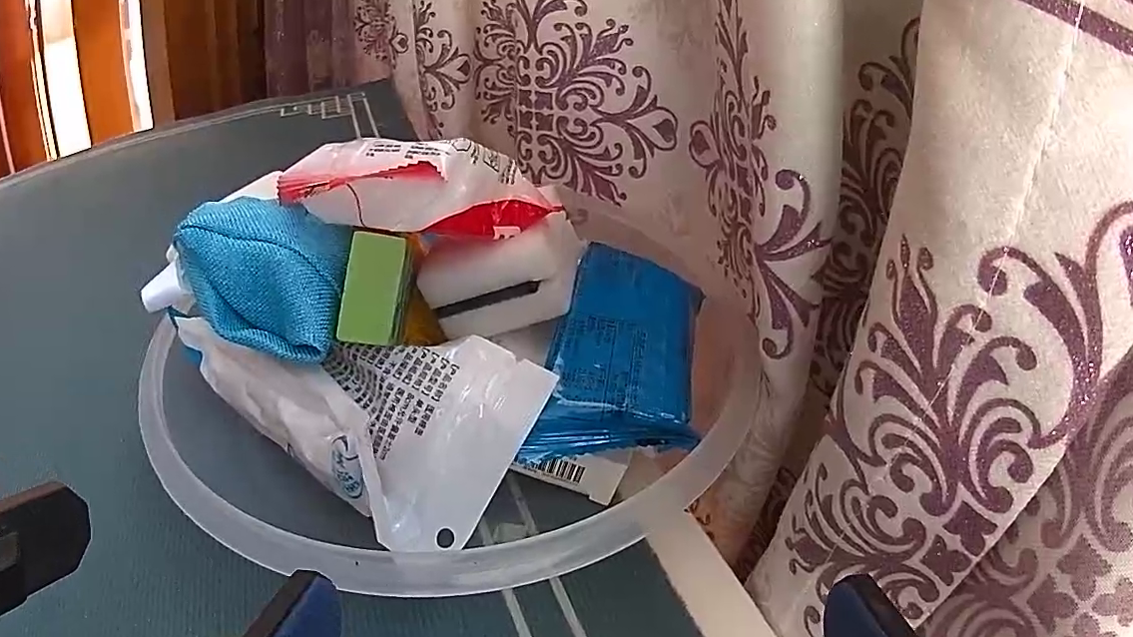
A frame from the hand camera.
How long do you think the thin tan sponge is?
The camera can't see the thin tan sponge from here.
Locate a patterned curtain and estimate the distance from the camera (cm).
(1028, 225), 7.2cm
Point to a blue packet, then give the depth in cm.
(629, 349), 18.7cm
